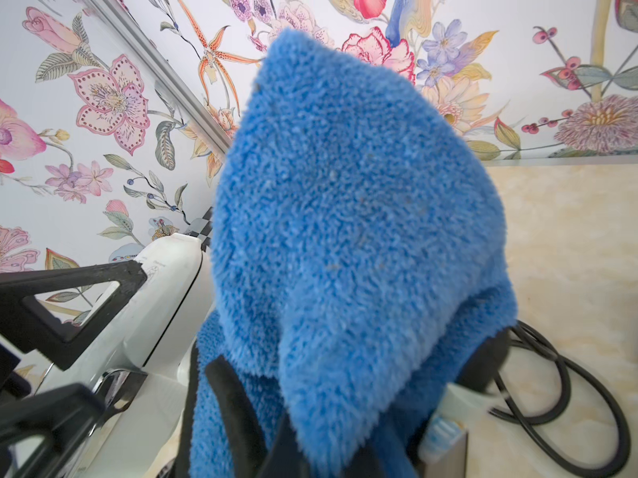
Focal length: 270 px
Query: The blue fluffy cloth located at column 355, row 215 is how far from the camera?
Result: Roughly 5.9 cm.
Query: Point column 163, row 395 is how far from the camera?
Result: Roughly 22.1 cm.
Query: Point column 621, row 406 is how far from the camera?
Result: Roughly 23.0 cm.
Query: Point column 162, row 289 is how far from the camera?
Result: Roughly 21.2 cm.
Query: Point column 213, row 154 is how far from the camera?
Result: Roughly 71.6 cm.
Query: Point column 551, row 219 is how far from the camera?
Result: Roughly 32.7 cm.
